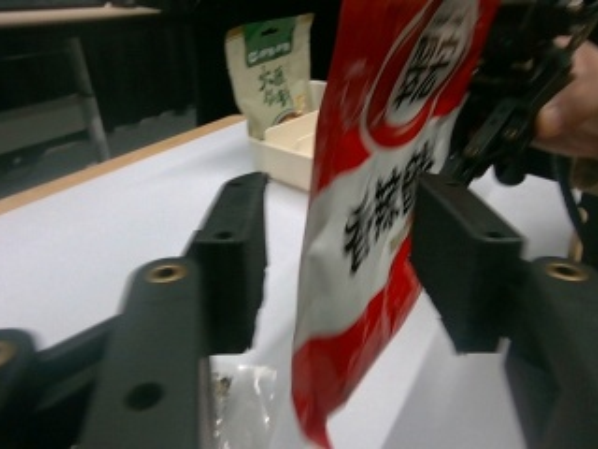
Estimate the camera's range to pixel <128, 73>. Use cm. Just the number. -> 223.7
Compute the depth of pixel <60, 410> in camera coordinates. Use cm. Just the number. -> 6.4
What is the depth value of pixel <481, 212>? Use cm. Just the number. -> 8.8
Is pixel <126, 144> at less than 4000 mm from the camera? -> yes
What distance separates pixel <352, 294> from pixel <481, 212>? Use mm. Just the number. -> 82
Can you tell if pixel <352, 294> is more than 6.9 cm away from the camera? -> yes
